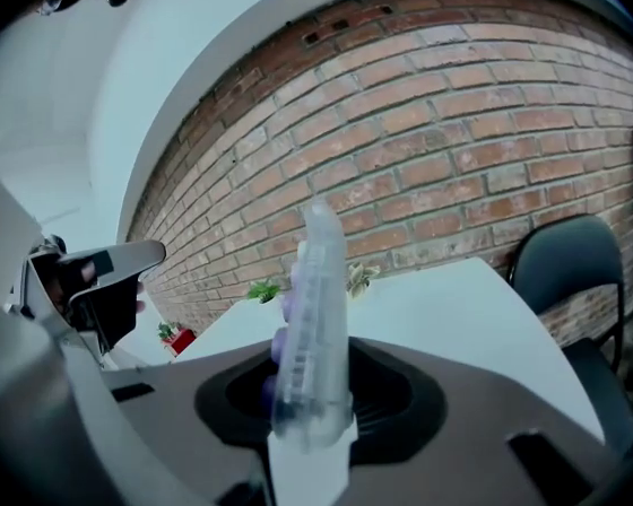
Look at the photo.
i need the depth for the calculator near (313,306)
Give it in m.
0.090 m
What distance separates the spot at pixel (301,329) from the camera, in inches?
3.2 in
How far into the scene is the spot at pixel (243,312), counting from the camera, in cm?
52.4 cm
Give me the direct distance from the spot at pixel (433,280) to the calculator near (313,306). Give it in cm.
32.8 cm
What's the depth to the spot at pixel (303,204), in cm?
40.4 cm
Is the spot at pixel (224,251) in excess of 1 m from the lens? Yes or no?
no
